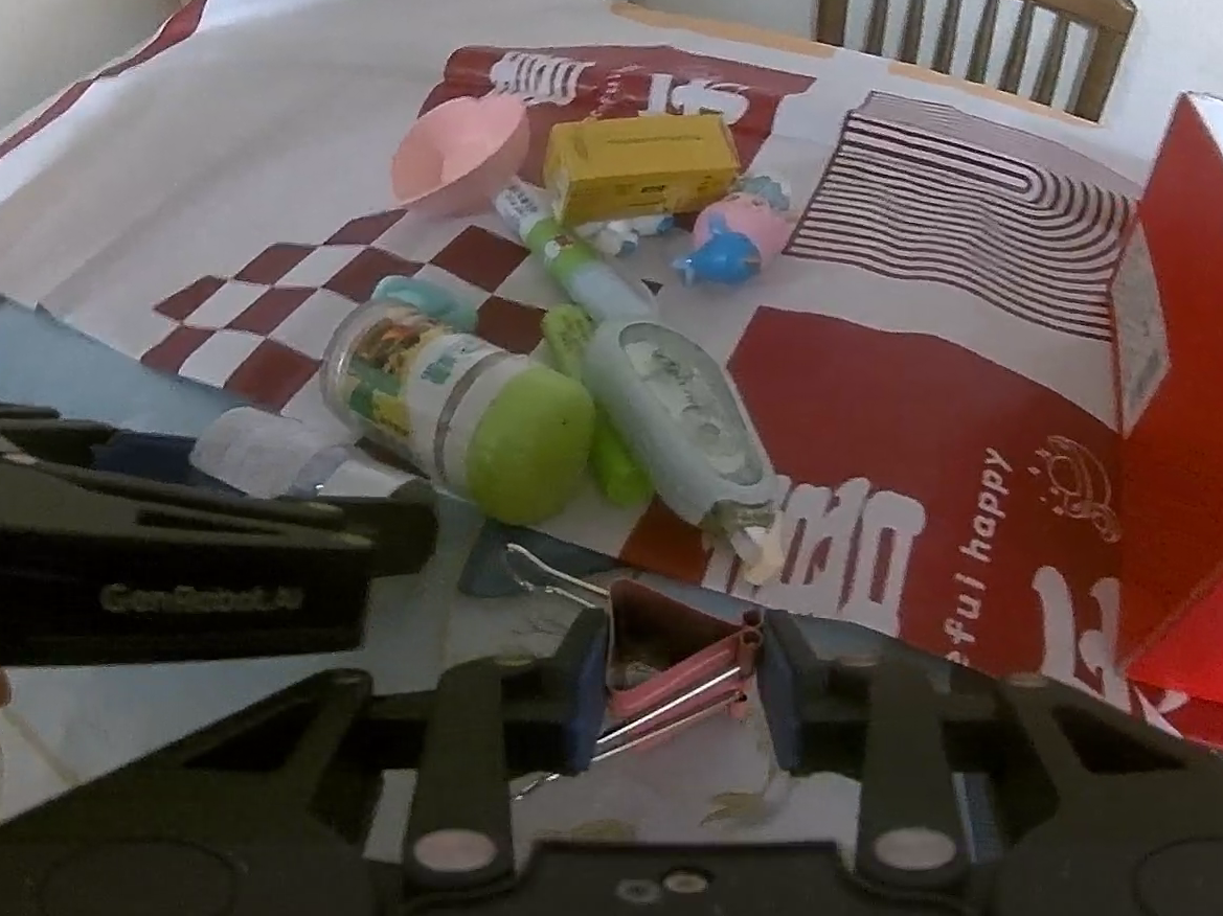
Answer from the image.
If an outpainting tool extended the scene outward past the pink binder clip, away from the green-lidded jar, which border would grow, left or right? right
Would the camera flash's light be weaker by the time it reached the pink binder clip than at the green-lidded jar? no
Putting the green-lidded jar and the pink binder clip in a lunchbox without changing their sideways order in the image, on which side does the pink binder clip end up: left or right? right
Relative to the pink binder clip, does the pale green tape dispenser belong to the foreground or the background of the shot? the background
